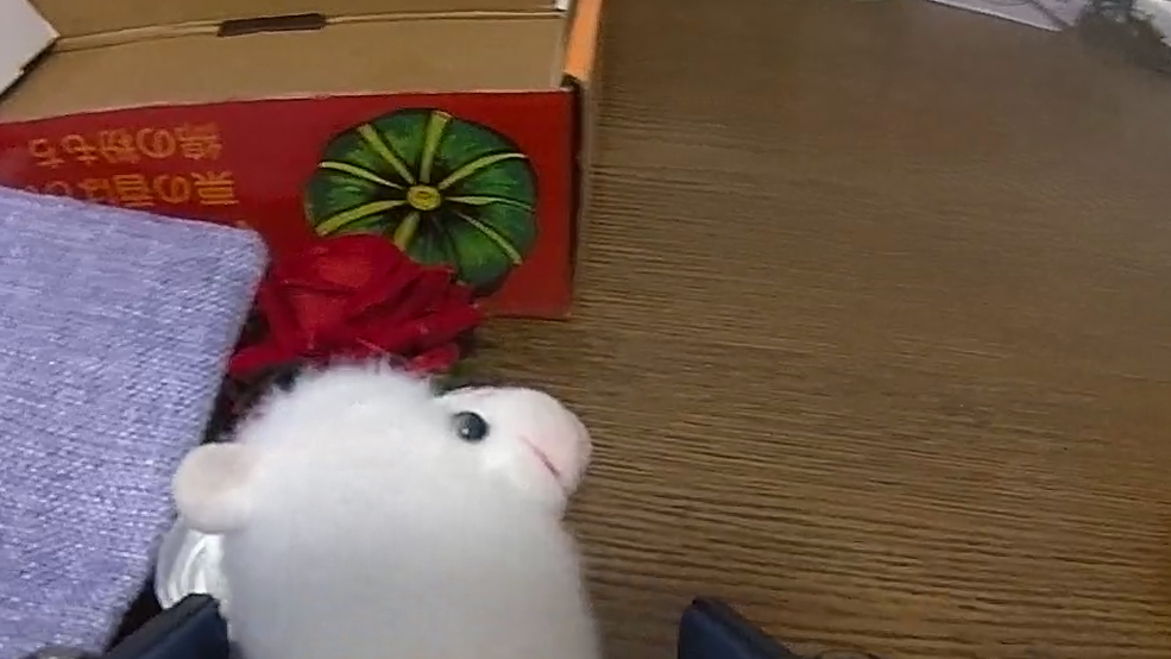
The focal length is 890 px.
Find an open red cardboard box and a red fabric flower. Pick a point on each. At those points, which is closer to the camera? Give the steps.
Open red cardboard box: at (171, 174), depth ≈ 21.9 cm
Red fabric flower: at (367, 305), depth ≈ 19.8 cm
Depths: 19.8 < 21.9
Closer to the camera: red fabric flower
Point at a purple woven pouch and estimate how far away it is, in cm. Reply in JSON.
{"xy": [5, 424], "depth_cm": 17.0}
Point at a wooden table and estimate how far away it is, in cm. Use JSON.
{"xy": [932, 317], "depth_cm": 23.2}
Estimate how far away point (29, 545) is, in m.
0.157
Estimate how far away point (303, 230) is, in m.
0.227
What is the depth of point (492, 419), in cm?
12.9
